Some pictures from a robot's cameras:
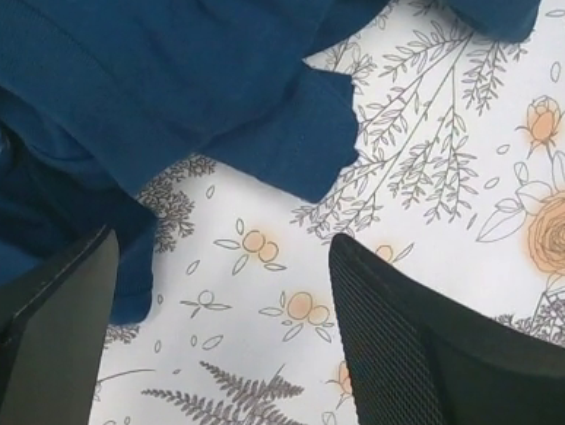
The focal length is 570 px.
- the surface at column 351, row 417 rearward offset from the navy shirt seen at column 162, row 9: 4.8 inches
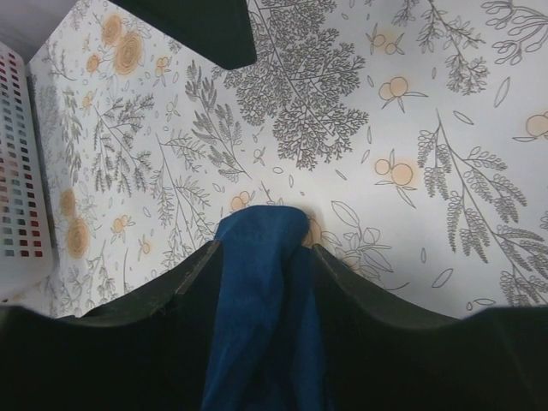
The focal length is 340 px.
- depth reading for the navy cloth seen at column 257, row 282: 6.7 inches
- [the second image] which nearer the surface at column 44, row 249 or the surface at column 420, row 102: the surface at column 420, row 102
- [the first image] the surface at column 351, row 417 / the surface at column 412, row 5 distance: 7.3 inches
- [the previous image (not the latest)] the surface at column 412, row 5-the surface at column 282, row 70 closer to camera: the surface at column 282, row 70
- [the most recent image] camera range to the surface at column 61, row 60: 14.5 inches
